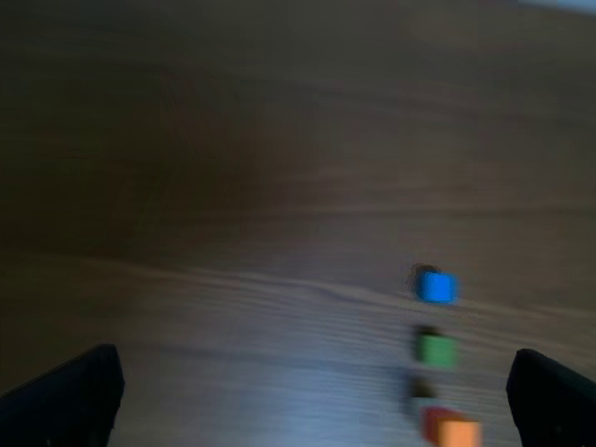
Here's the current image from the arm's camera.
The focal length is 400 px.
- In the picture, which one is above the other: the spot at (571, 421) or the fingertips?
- The fingertips appear above the spot at (571, 421) in the picture.
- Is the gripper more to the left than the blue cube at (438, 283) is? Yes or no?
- yes
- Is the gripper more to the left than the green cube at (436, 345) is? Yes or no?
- yes
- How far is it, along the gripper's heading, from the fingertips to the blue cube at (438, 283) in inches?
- About 10.4 inches.
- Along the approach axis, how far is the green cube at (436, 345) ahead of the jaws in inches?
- Close to 8.8 inches.
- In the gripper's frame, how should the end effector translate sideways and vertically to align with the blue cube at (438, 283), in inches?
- The in-plane displacement from the gripper axis to the blue cube at (438, 283) amounts to 4.3 inches right and 6.1 inches down.
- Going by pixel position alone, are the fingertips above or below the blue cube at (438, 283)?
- In the photo, the fingertips are below the blue cube at (438, 283).
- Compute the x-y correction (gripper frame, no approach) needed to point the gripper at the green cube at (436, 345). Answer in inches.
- It's 4.1 inches right and 7.8 inches down in the gripper's frame.
